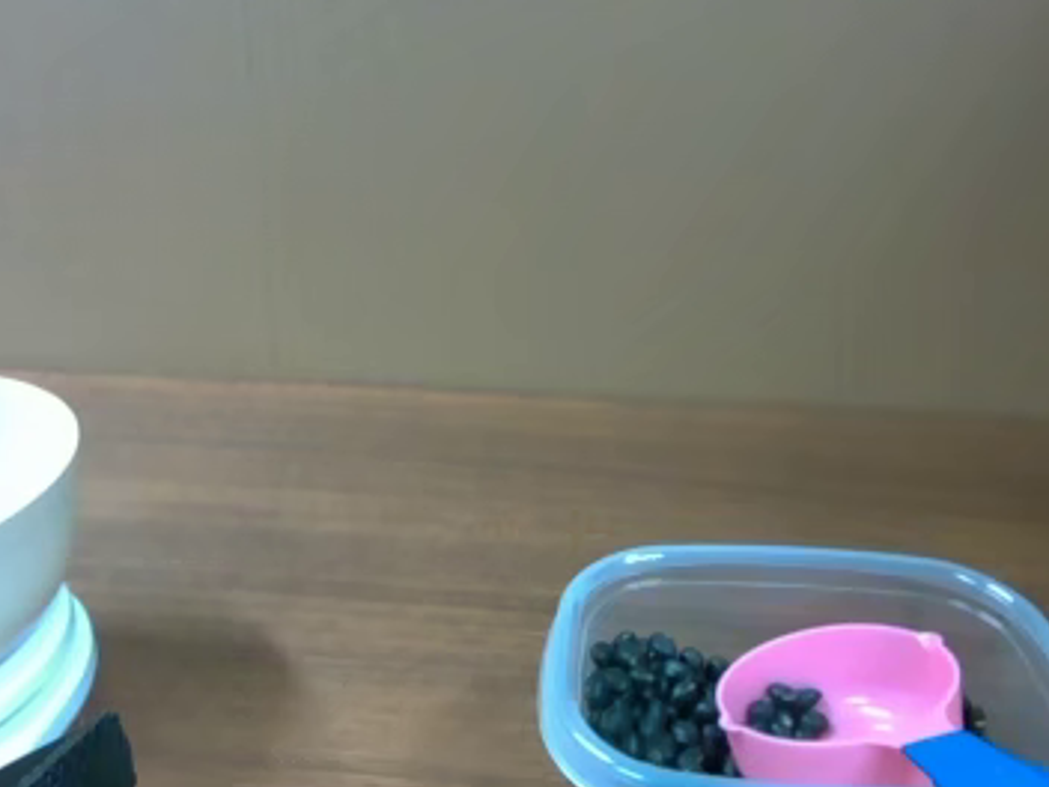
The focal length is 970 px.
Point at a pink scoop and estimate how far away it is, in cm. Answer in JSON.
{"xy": [883, 669], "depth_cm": 32.0}
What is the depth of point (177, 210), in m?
0.596
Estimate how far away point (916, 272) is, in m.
0.600
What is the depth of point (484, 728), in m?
0.360
